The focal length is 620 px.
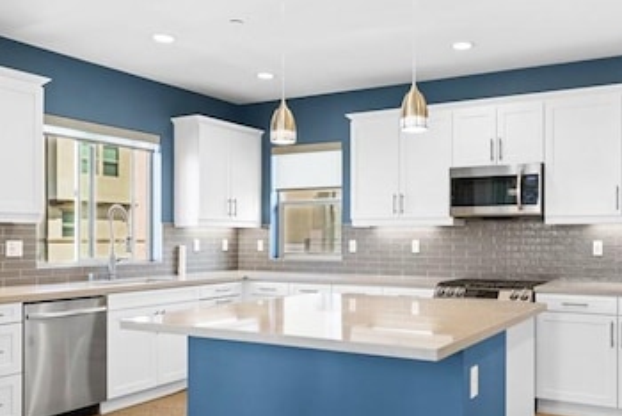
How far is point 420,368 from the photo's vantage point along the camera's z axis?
2266mm

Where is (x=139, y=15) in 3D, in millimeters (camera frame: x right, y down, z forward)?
(-1059, -1208, 4100)

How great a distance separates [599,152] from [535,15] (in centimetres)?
119

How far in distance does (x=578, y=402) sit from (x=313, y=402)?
2459 millimetres

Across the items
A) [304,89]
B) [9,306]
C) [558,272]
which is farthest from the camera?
[304,89]

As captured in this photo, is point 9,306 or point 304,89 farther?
point 304,89

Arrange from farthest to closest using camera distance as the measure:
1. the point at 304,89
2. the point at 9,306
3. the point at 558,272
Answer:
the point at 304,89
the point at 558,272
the point at 9,306

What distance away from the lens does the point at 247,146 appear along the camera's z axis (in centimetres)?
629

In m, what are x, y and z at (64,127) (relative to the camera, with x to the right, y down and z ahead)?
(-1.86, -0.61, 5.03)

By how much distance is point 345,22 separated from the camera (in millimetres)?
4063

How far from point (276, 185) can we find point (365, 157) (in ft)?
4.31

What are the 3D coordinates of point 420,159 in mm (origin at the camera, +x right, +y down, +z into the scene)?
(929, -410, 5147)

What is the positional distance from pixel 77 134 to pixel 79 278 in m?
1.13

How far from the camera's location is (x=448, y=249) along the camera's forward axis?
5.32m

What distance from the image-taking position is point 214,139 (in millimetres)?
5906

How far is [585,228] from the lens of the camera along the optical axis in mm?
4635

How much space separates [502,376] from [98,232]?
3833mm

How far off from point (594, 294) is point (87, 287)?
356 centimetres

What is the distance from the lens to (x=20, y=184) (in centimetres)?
431

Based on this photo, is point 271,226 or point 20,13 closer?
point 20,13

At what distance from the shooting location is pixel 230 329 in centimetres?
234

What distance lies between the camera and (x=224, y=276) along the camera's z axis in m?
5.66

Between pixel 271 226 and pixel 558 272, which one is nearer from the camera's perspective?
pixel 558 272
